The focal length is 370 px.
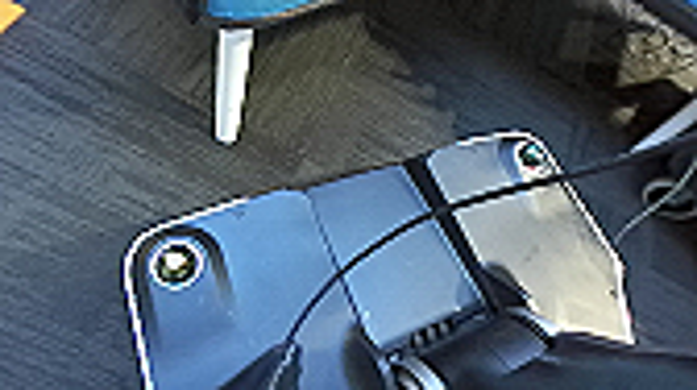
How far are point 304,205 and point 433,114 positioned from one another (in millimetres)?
598

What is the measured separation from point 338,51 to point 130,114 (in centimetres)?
50.2

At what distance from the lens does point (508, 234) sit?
0.558 metres

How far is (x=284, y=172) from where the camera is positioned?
80.0 cm

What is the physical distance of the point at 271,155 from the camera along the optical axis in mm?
803

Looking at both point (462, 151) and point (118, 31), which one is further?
point (118, 31)

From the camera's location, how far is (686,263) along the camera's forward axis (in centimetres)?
107.1

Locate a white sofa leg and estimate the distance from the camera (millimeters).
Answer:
[230, 85], 653 millimeters

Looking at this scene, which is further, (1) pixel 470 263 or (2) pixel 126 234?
(2) pixel 126 234

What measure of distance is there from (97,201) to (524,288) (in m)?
0.731

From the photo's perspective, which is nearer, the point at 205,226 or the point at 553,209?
the point at 205,226

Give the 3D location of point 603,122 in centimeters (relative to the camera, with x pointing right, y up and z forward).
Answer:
(80.8, 25.8, 114.9)

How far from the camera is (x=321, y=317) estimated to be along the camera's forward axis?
1.440 ft

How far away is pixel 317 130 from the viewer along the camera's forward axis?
0.856m

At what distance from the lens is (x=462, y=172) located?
1.930 feet

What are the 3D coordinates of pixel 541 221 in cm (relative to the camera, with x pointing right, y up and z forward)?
(31.1, -2.6, 58.2)

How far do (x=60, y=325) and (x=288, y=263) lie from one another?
0.435 metres

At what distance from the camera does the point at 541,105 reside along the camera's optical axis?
1096mm
